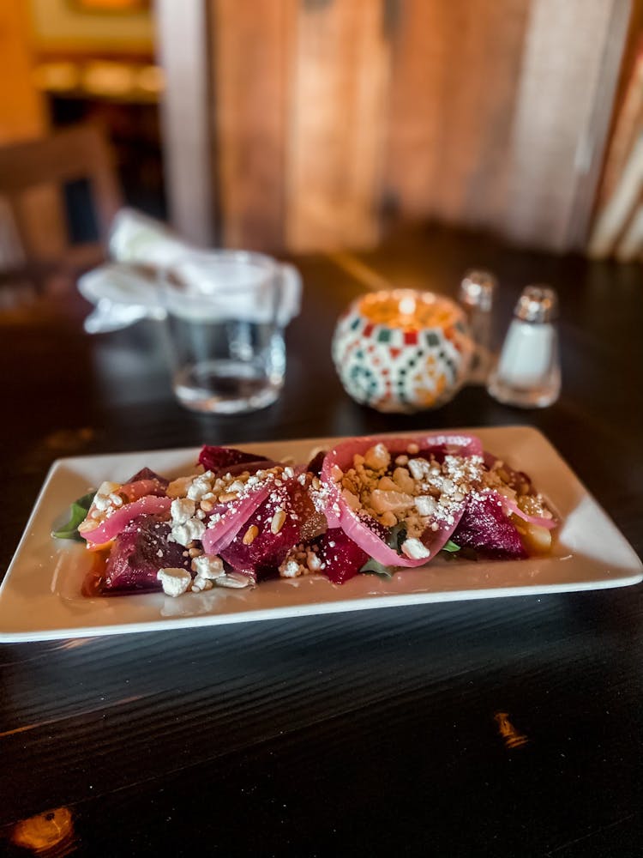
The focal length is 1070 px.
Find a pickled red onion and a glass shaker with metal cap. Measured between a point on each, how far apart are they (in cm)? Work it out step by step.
Pickled red onion: pixel (360, 523), depth ≈ 51.1 cm
Glass shaker with metal cap: pixel (530, 353), depth ≈ 68.4 cm
Offset in the image plane ≈ 14.8 cm
Depth offset = 68.4 - 51.1 = 17.3 cm
Straight-line distance = sqrt(offset in the image plane^2 + depth offset^2) = sqrt(14.8^2 + 17.3^2) = 22.8 cm
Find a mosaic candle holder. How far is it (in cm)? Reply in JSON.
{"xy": [402, 349], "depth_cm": 64.0}
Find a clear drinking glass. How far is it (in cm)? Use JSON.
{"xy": [226, 329], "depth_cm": 79.2}
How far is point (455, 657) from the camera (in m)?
0.50
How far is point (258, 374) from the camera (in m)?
0.72
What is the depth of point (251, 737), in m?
0.47
